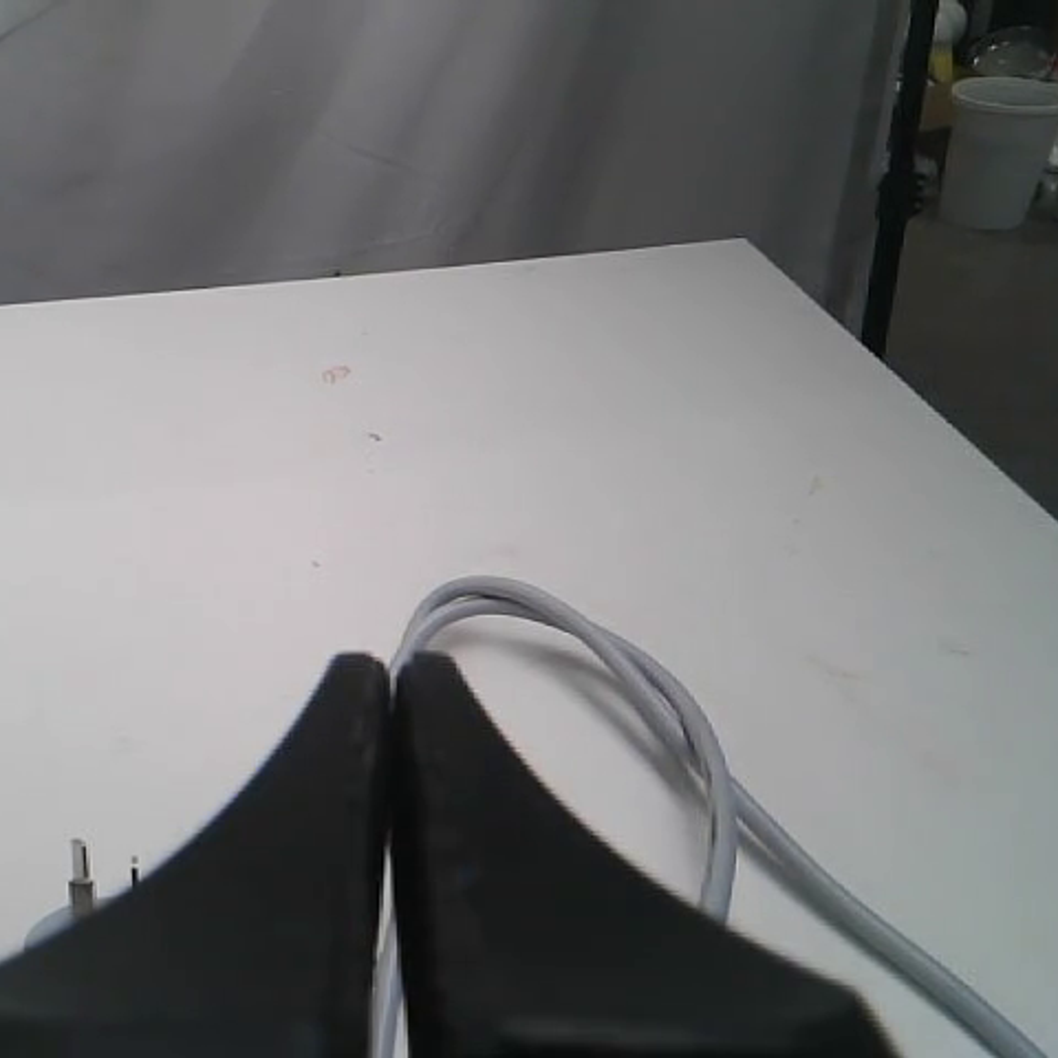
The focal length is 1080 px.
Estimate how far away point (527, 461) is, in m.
0.493
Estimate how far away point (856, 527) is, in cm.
44.3
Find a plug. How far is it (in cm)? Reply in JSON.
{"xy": [82, 871], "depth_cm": 27.7}
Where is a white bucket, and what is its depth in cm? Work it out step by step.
Pixel: (1001, 150)
Edges: (997, 229), (1014, 78)
Apparent span = √((1014 − 997)² + (229 − 78)²) = 152 px
Actual span ≈ 34.8 cm
Depth = focal length × actual span ÷ apparent span = 1080 × 34.8 ÷ 152 = 247.3 cm
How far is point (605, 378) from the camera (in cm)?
55.3
